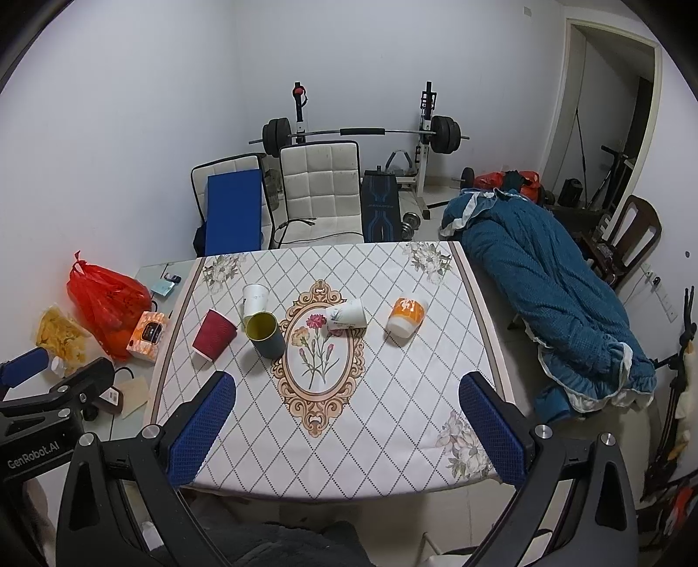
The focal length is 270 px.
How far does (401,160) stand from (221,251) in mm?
1843

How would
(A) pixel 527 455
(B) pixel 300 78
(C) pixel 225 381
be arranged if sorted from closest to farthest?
(A) pixel 527 455
(C) pixel 225 381
(B) pixel 300 78

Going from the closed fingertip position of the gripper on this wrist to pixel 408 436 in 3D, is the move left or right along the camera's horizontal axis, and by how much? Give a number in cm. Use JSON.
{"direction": "right", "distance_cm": 12.7}

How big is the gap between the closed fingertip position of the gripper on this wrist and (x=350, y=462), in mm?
440

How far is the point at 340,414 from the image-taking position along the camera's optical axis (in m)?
0.53

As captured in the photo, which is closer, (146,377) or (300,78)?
(146,377)

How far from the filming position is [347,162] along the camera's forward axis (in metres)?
1.25

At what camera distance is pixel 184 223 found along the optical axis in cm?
118.6

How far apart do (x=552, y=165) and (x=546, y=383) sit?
247.5 centimetres

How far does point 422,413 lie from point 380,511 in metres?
0.79

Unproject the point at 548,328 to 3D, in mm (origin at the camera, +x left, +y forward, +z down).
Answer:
(-946, 992, 151)

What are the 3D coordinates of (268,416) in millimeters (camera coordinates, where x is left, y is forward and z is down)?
(167, 523, 260)

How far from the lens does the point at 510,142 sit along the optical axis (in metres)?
2.02

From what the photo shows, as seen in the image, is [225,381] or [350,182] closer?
[225,381]

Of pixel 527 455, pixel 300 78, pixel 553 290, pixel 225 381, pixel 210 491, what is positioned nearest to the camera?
pixel 527 455

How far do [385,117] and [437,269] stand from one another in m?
1.86

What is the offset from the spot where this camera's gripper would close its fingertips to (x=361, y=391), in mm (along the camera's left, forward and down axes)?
(-32, 427, 168)

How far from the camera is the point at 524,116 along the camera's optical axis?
1.75 m

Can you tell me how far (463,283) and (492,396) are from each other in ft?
2.33

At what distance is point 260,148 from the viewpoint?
7.238 ft

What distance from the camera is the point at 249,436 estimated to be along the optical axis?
49.2cm

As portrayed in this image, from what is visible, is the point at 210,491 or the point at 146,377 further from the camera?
the point at 146,377

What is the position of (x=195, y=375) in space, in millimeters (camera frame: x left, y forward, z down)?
(381, 580, 200)

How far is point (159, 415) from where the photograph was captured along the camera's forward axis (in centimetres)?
50.7

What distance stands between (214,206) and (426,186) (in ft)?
6.82

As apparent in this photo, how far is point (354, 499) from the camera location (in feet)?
1.36

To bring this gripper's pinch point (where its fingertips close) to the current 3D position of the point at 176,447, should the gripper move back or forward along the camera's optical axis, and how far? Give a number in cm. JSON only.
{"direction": "back", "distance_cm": 6.6}
